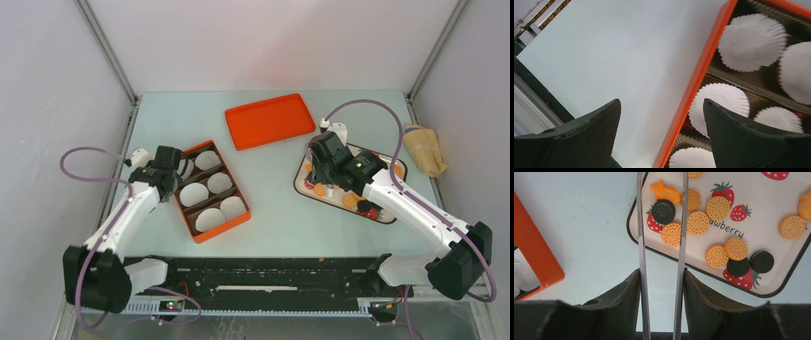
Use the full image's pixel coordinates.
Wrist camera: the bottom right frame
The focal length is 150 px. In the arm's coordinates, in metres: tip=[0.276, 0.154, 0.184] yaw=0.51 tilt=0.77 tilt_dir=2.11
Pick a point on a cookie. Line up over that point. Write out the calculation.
Cookie: at (671, 234)
Spot straight below the gripper: (664, 255)
Gap right in the picture: about 0.013 m
Gap up in the picture: about 0.040 m
Picture right, in the arm's axes = (cos(yaw), sin(yaw)) = (cos(0.51), sin(0.51)) = (0.873, 0.488)
Picture up, in the arm's axes = (-sin(yaw), cos(yaw)) = (-0.488, 0.873)
Move = gap right * picture right + gap up * picture up = 0.013 * (0.873, 0.488) + 0.040 * (-0.488, 0.873) = (-0.008, 0.041) m
Goal = tip + move = (0.276, 0.154) + (-0.008, 0.041) = (0.268, 0.195) m
Length of the move = sqrt((-0.008)^2 + 0.041^2) = 0.042 m
Lined up before the move (within 0.02 m)? 0.042 >= 0.02, so no
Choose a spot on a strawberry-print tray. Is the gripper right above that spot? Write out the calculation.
Strawberry-print tray: at (759, 214)
Spot straight below the gripper: (664, 255)
Gap right in the picture: about 0.193 m
Gap up in the picture: about 0.083 m
Picture right, in the arm's axes = (cos(yaw), sin(yaw)) = (cos(0.51), sin(0.51)) = (0.873, 0.488)
Picture up, in the arm's axes = (-sin(yaw), cos(yaw)) = (-0.488, 0.873)
Move = gap right * picture right + gap up * picture up = 0.193 * (0.873, 0.488) + 0.083 * (-0.488, 0.873) = (0.128, 0.167) m
Goal = tip + move = (0.276, 0.154) + (0.128, 0.167) = (0.404, 0.321) m
Length of the move = sqrt(0.128^2 + 0.167^2) = 0.210 m
Lined up (within 0.02 m)? 0.210 >= 0.02, so no
